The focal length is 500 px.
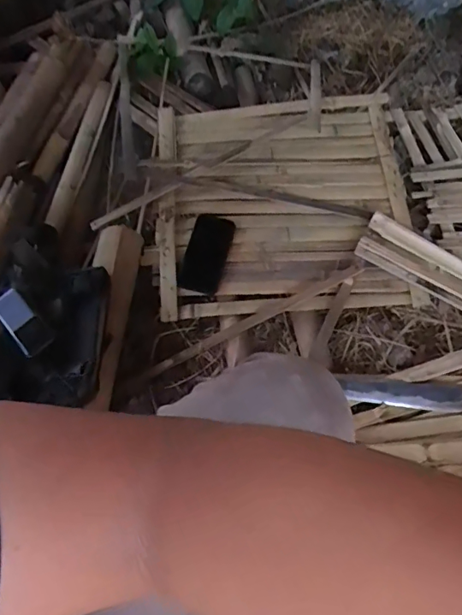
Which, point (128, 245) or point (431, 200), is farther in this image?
point (431, 200)

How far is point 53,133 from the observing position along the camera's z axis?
1072mm

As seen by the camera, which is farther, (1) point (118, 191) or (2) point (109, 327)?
(1) point (118, 191)

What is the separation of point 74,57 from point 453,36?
42.34 inches

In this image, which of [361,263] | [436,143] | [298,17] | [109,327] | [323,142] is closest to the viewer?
[109,327]

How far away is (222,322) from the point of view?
0.935 m

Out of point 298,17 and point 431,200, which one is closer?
point 431,200

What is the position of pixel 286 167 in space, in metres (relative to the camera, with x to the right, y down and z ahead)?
(0.116, -0.294, 1.046)

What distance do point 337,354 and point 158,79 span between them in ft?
2.557

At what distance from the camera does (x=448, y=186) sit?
110.3 cm

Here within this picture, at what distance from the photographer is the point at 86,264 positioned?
0.961 meters

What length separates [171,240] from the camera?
97.0 centimetres

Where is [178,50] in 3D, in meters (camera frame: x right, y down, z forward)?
(-0.134, -0.652, 1.267)

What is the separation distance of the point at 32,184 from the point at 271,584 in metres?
0.989

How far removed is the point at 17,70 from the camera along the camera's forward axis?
1146 mm

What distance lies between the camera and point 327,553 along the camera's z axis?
0.541 feet

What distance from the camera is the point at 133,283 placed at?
965 millimetres

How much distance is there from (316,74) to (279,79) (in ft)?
0.360

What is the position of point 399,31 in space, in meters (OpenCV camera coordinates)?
(0.477, -0.781, 1.418)

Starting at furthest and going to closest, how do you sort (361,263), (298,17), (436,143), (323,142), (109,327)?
(298,17) > (436,143) > (323,142) > (361,263) > (109,327)

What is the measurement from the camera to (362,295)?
0.935 metres

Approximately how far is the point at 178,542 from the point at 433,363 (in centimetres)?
76.5

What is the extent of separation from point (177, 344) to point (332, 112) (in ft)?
2.036
